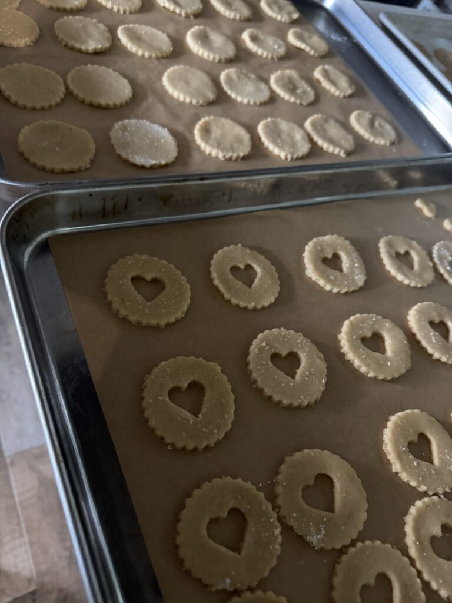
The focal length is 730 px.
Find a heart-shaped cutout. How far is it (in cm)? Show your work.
Location: (228, 530)
Edge pixels: (226, 548), (231, 508)
Apparent size = sqrt((231 - 226)^2 + (548 - 508)^2) = 40 px
True size ≈ 2.1 cm
Distance = focal length * true size / apparent size = 730 * 2.1 / 40 = 38.3 cm
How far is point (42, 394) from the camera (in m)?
0.372
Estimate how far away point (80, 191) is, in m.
0.447
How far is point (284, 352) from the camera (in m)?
0.450
